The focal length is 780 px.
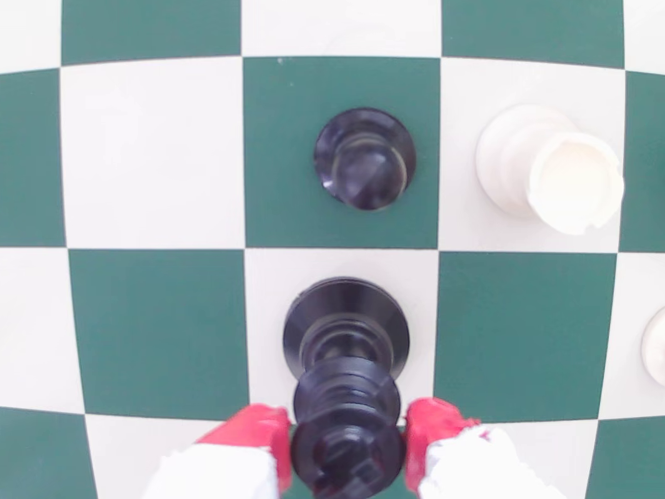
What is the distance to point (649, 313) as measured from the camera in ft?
0.492

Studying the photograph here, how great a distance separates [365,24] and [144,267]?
0.209 ft

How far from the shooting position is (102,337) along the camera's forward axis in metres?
0.154

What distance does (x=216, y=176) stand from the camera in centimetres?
14.6

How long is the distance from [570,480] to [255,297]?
0.081 m

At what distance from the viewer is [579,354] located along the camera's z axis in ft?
0.500

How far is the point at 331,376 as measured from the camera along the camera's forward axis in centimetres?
11.5

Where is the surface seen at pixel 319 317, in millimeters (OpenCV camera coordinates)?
(-2, 12, 141)

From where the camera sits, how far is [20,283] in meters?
0.152

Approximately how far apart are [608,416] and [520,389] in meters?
0.022

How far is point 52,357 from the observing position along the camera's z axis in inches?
6.11

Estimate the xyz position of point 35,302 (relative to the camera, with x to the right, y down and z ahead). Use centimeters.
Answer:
(-6.3, 1.1, 15.2)

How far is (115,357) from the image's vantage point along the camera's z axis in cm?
15.5

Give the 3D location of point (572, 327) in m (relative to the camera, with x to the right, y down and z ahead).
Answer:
(0.049, 0.016, 0.151)

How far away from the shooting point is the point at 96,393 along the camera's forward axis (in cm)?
15.7

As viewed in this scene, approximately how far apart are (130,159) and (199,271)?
0.085 feet

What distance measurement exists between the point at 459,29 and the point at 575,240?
0.047m

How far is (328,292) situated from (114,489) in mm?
70
